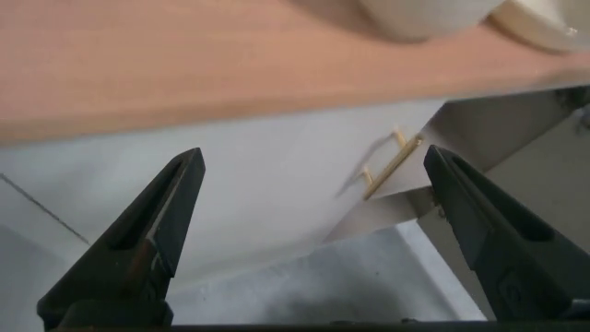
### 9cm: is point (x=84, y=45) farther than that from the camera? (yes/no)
Yes

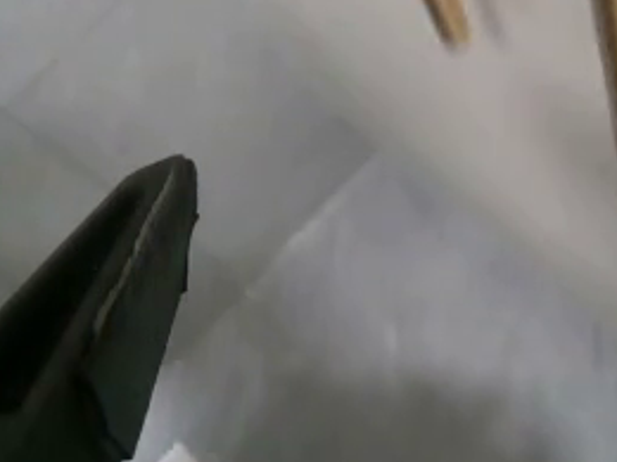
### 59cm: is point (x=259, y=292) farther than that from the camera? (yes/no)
Yes

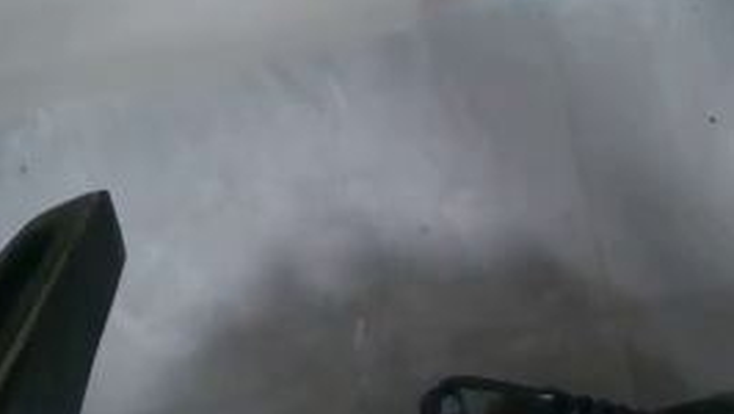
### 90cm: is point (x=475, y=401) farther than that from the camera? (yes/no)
No

